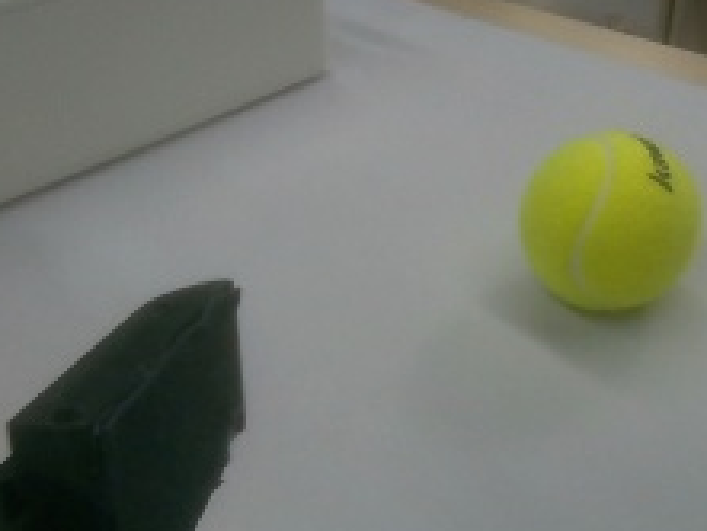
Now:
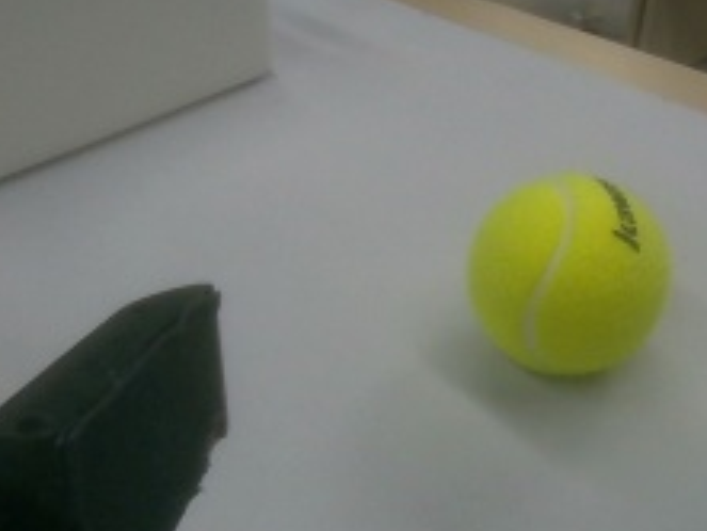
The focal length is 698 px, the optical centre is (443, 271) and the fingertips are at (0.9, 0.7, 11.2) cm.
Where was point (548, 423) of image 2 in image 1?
[590, 352]
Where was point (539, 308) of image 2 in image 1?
[584, 244]
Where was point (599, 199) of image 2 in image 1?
[635, 149]
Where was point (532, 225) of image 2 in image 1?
[577, 172]
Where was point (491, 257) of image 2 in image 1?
[541, 203]
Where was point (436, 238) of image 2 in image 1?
[485, 205]
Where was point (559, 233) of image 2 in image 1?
[601, 178]
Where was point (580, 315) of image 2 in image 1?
[621, 248]
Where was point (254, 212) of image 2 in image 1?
[317, 189]
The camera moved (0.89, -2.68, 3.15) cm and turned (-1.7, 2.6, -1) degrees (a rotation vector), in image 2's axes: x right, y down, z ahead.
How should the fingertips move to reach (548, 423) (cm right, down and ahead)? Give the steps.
Match in image 1: (590, 352)
Lens distortion: small
Corrected for the turn = (590, 352) rotated by (1.7, -2.6, 1) degrees = (556, 333)
Parallax in y = 333 − 423 = -90 px
Pixels from centre = 333 − 271 = 62 px
Depth = (focal length × move down − pixels from centre × move ahead) ÷ parallax = (698 × (-2.68) − 62 × 3.15) ÷ (-90) = (-1870.64 − 195.3) ÷ (-90) = -2065.94 ÷ (-90) = 23.0 cm
Right of the camera = (x − centre x) × depth ÷ focal length = (548 − 443) × 23.0 ÷ 698 = 3.5 cm
Down from the camera = (y − centre y) × depth ÷ focal length = (423 − 271) × 23.0 ÷ 698 = 5.0 cm
From the fingertips = (right, down, depth) − fingertips = (3.5, 5.0, 23.0) − (0.9, 0.7, 11.2) = (2.6, 4.3, 11.8) cm
Is that point where the fingertips would close? no
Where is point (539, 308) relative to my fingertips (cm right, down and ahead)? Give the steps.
Match in image 1: (584, 244)
Lens distortion: small
Corrected for the turn = (584, 244) rotated by (1.7, -2.6, 1) degrees = (552, 226)
Parallax in y = 226 − 308 = -82 px
Pixels from centre = 226 − 271 = -45 px
Depth = (focal length × move down − pixels from centre × move ahead) ÷ parallax = (698 × (-2.68) − (-45) × 3.15) ÷ (-82) = (-1870.64 − (-141.75)) ÷ (-82) = -1728.89 ÷ (-82) = 21.1 cm
Right of the camera = (x − centre x) × depth ÷ focal length = (539 − 443) × 21.1 ÷ 698 = 2.9 cm
Down from the camera = (y − centre y) × depth ÷ focal length = (308 − 271) × 21.1 ÷ 698 = 1.1 cm
From the fingertips = (right, down, depth) − fingertips = (2.9, 1.1, 21.1) − (0.9, 0.7, 11.2) = (2.0, 0.4, 9.9) cm
Is that point where the fingertips would close? no
